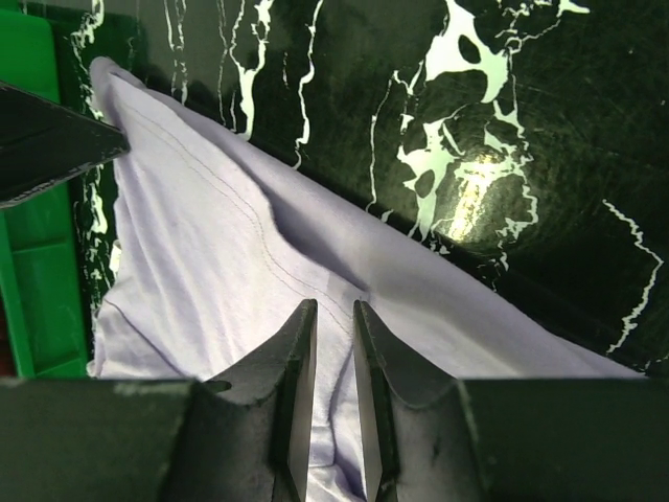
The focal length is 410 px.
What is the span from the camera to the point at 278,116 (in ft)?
0.584

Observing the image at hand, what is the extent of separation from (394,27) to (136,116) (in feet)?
0.493

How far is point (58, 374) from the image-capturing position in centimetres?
39.1

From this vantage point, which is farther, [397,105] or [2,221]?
[2,221]

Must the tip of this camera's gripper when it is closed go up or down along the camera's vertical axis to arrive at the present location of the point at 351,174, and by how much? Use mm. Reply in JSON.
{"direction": "up", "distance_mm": 51}

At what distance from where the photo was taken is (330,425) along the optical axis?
182 millimetres

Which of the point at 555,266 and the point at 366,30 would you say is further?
the point at 366,30

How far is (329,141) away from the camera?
163 mm

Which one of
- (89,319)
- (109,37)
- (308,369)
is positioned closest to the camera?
(308,369)

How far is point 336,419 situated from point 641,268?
0.425 ft

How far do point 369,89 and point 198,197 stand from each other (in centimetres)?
10.7

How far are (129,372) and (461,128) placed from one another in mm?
274

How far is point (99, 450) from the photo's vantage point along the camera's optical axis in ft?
0.101

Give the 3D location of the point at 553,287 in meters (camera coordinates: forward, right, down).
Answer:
(0.123, 0.065, 0.010)

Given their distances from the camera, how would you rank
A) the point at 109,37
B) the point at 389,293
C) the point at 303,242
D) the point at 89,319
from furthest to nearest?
1. the point at 89,319
2. the point at 109,37
3. the point at 303,242
4. the point at 389,293

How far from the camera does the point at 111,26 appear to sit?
0.816 feet

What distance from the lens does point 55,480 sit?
0.030 meters

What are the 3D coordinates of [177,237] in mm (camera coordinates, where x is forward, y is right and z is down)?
(228, -90, -10)

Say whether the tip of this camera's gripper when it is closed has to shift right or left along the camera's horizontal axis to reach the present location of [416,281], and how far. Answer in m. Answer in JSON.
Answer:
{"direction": "right", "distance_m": 0.029}

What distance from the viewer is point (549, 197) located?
0.387 feet

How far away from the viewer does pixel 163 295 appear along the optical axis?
245mm

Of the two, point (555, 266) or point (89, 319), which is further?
point (89, 319)

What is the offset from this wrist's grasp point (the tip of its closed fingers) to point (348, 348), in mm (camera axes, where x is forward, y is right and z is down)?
(18, 6, 19)

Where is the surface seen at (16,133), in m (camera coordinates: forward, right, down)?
(0.192, -0.153, -0.058)

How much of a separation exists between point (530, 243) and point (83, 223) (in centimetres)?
36.0

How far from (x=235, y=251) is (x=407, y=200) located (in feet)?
0.304

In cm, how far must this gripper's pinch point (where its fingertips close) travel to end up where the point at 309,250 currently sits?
3.3
